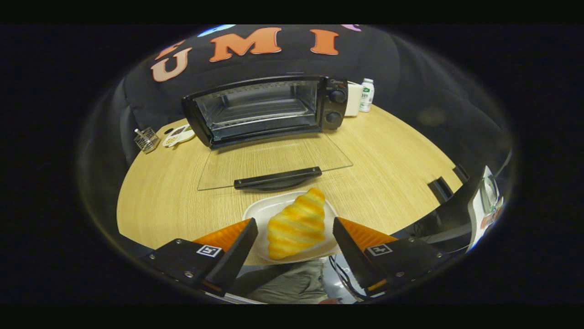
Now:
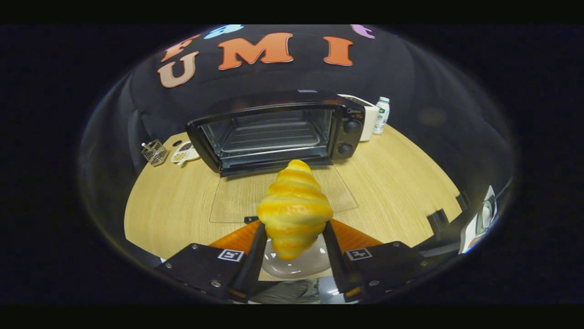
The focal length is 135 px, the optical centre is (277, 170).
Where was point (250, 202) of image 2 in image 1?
[241, 171]
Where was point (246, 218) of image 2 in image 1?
[236, 181]
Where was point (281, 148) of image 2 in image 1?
[271, 117]
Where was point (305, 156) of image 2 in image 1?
[294, 125]
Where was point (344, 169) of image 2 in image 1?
[334, 138]
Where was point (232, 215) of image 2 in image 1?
[223, 184]
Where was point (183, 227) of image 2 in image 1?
[172, 204]
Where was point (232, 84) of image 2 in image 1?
[221, 74]
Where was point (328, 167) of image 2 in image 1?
[318, 136]
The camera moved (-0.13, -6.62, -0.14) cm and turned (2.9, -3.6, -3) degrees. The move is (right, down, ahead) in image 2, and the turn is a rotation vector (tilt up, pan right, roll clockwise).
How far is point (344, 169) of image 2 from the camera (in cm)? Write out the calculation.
In image 1: (334, 138)
Lens distortion: too large to triangulate
Depth by eye ~ 36.5 cm
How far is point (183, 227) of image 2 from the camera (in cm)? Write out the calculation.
In image 1: (172, 204)
Lens distortion: too large to triangulate
Depth by eye ~ 23.8 cm
